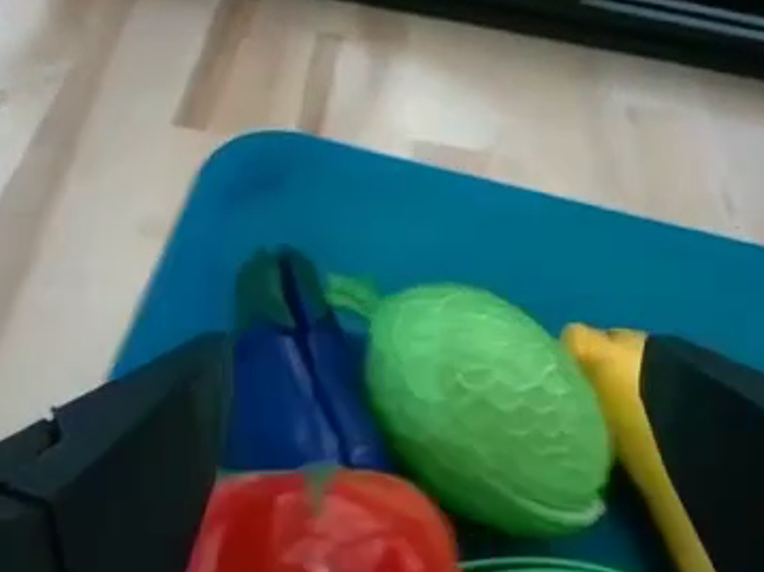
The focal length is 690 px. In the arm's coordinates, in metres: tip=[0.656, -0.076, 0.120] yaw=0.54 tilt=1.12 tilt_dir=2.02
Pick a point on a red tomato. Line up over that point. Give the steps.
Red tomato: pixel (319, 538)
Where the gripper would land: (392, 474)
Offset right in the image: about -0.014 m
Offset up in the image: about -0.016 m
Image right, in the arm's axes = (cos(yaw), sin(yaw)) = (cos(0.54), sin(0.54)) = (0.858, 0.514)
Image up, in the arm's axes = (-sin(yaw), cos(yaw)) = (-0.514, 0.858)
Move = offset right * image right + offset up * image up = -0.014 * (0.858, 0.514) + (-0.016) * (-0.514, 0.858) = (-0.004, -0.021) m
New position = tip + move = (0.656, -0.076) + (-0.004, -0.021) = (0.652, -0.097) m
Distance to move = sqrt((-0.004)^2 + (-0.021)^2) = 0.021 m
Already lined up (within 0.02 m)? 0.021 >= 0.02, so no
